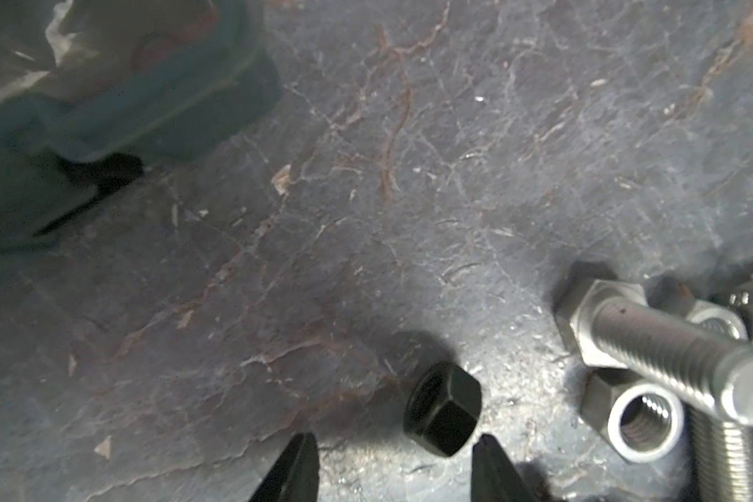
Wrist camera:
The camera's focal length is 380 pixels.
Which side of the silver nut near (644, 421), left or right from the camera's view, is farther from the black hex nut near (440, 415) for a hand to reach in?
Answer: right
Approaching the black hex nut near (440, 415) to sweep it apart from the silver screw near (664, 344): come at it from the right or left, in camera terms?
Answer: right
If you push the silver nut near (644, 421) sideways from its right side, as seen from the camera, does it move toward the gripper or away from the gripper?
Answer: toward the gripper
